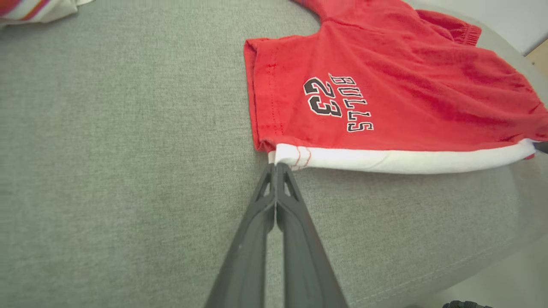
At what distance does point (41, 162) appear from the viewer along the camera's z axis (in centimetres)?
10.9

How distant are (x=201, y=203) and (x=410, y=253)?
154 mm

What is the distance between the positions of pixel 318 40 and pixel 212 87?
11.0 cm

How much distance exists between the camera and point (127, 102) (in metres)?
0.133

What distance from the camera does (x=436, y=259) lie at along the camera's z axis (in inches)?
6.11

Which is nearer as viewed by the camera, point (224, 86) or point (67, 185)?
point (67, 185)

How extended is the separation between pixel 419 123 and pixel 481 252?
0.407 feet

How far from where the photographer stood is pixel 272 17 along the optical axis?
8.12 inches

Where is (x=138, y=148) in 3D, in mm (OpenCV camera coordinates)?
(-78, 0, 124)

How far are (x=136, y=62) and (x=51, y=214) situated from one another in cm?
10.7

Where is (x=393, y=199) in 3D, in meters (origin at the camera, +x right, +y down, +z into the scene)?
(0.094, 0.040, 0.157)

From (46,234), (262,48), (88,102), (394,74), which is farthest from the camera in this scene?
(394,74)

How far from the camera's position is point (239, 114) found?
0.482 ft

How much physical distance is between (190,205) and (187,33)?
5.49 inches

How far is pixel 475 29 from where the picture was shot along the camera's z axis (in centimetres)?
24.0

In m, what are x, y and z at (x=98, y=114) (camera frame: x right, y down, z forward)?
(-0.106, -0.021, 0.126)

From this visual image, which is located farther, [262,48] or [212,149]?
[262,48]

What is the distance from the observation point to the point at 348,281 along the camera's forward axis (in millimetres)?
132

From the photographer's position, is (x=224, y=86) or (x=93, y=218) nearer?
(x=93, y=218)

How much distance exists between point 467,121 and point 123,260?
292 mm

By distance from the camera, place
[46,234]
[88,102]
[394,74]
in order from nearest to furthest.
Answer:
[46,234] < [88,102] < [394,74]

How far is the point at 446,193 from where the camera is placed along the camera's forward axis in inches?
6.81

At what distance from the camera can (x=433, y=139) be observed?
0.180 m
